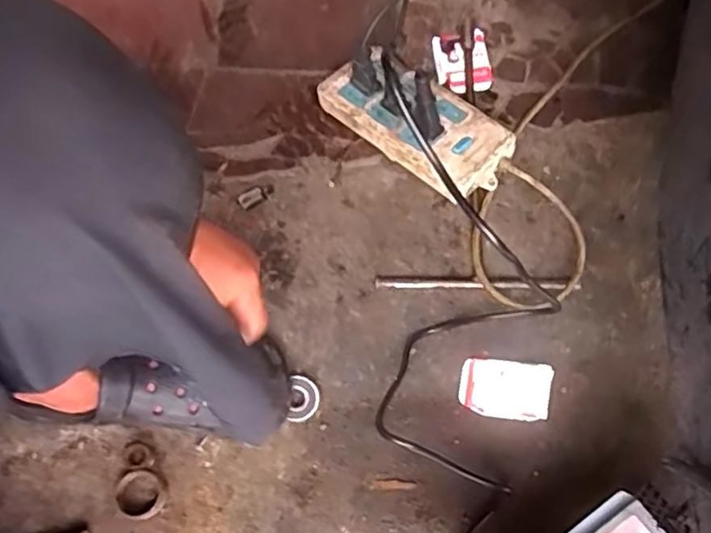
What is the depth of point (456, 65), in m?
0.645
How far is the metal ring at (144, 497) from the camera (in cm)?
55.2
